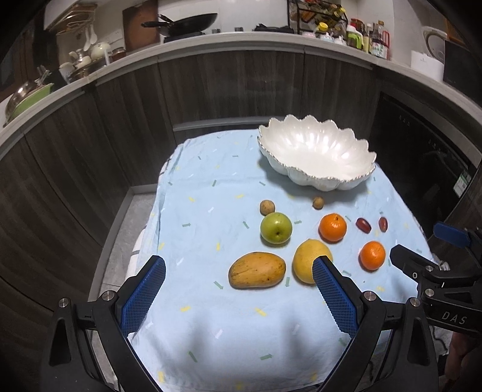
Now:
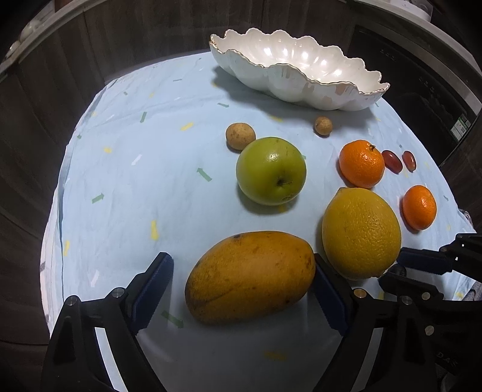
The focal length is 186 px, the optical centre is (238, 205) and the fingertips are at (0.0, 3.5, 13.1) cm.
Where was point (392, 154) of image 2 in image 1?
[363, 221]
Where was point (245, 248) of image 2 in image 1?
[255, 256]
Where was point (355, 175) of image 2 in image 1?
[324, 234]
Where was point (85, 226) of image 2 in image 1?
[176, 237]
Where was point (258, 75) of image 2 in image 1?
[282, 168]
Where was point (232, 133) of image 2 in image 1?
[262, 206]
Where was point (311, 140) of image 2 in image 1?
[307, 212]
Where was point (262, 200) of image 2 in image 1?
[270, 240]
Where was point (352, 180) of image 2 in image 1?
[323, 236]
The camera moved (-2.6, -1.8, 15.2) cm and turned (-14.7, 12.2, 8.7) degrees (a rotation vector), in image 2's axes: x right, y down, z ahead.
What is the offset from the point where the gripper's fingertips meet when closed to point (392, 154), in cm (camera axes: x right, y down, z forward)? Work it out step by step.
In image 1: (363, 221)
Lens distortion: too large to triangulate
Depth by eye ≈ 15.9 cm
Right of the camera ≈ 18.3 cm
Down from the camera ≈ -6.0 cm
Offset = (right, down, depth) - fingertips = (18.3, -6.0, 15.9) - (0.0, 3.5, 13.1) = (18.3, -9.5, 2.8) cm
Between the fingers? no
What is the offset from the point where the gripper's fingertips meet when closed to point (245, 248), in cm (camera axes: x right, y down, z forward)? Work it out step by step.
In image 1: (255, 256)
Lens distortion: small
Without the rotation = (255, 256) rotated by (14.7, -12.2, -8.7) degrees = (219, 207)
Parallax in y = 207 - 248 = -41 px
Pixels from centre = 207 - 205 = 2 px
Depth = (focal length * move down - pixels from centre * move ahead) / parallax = (186 * (-1.8) - 2 * 15.2) / (-41) = (-334.8 - 30.4) / (-41) = -365.2 / (-41) = 8.9 cm
Right of the camera = (x - centre x) * depth / focal length = (245 - 238) * 8.9 / 186 = 0.3 cm
Down from the camera = (y - centre y) * depth / focal length = (248 - 205) * 8.9 / 186 = 2.1 cm
Offset = (right, down, depth) - fingertips = (0.3, 2.1, 8.9) - (0.0, 3.5, 13.1) = (0.3, -1.4, -4.2) cm
Between the fingers? no
